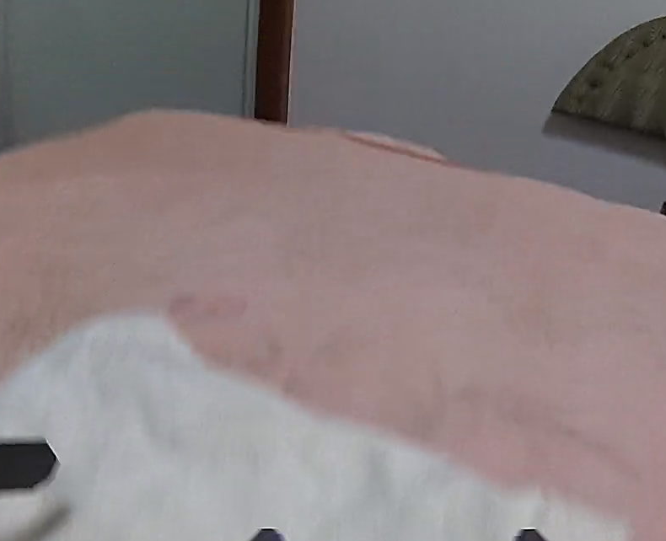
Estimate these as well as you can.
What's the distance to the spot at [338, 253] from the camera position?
48.6 cm

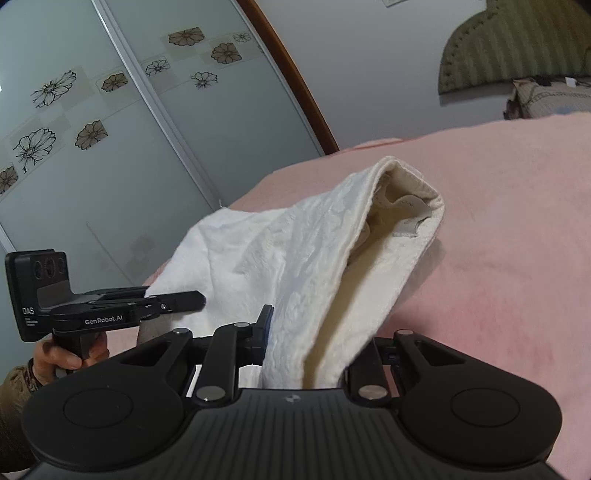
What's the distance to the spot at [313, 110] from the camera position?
151.6 cm

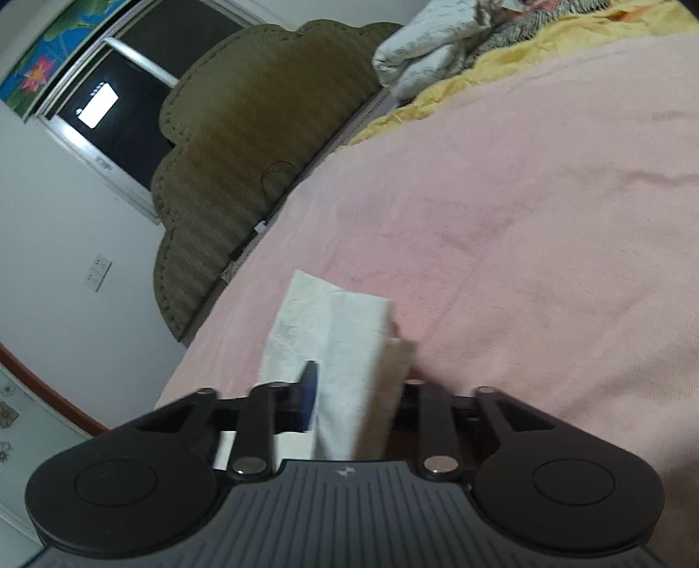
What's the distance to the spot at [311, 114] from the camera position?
140.9 cm

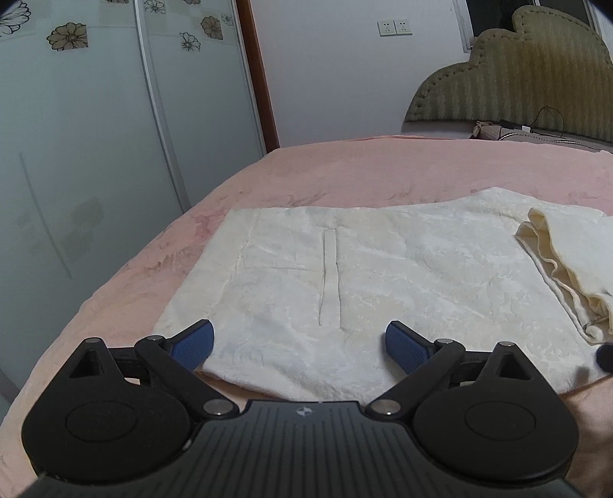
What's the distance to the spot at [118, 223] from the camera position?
62.3 cm

